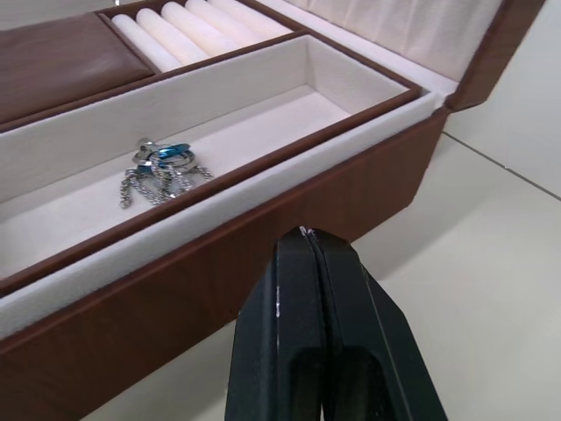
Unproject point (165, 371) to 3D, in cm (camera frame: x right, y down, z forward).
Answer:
(-3.7, 5.3, 11.4)

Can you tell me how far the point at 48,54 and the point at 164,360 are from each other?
0.131 m

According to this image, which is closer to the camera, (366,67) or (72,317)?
(72,317)

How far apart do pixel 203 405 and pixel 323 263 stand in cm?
6.7

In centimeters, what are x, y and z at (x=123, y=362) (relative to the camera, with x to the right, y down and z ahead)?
(-4.6, 4.5, 10.1)

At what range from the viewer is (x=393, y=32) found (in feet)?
0.505

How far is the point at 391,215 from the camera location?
0.158 metres

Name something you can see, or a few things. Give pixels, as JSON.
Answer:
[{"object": "blue ring", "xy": [175, 150]}]

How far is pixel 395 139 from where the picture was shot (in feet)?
0.391

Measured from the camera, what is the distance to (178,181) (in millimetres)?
131

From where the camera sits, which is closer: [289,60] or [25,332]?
[25,332]

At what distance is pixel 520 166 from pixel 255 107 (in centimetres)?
14.8

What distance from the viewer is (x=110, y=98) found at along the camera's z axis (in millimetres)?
125

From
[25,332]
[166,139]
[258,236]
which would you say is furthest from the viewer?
[166,139]

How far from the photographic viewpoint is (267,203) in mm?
99

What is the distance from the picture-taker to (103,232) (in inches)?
3.13

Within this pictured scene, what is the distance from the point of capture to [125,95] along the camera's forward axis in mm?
126

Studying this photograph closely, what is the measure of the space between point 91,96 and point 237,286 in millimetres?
87
